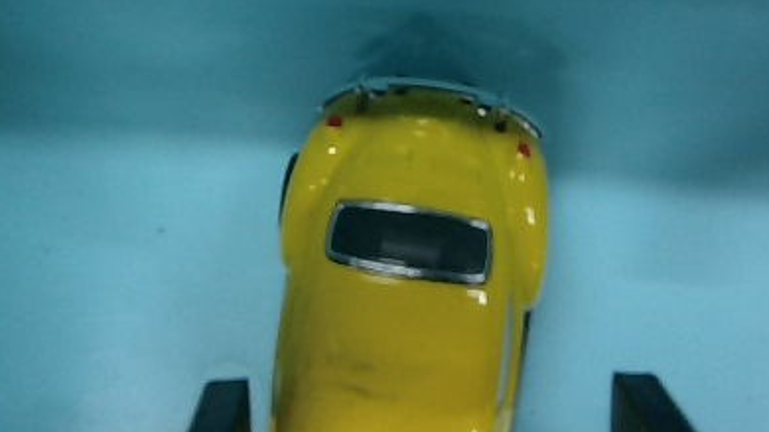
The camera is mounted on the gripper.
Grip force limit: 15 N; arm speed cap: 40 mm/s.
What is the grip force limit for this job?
15 N
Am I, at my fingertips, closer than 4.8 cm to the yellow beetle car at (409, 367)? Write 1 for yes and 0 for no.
1
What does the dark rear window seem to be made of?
Dark, shiny plastic or glass
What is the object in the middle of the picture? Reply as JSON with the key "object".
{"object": "toy car"}
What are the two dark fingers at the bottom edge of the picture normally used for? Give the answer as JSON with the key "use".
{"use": "gripping and holding objects"}
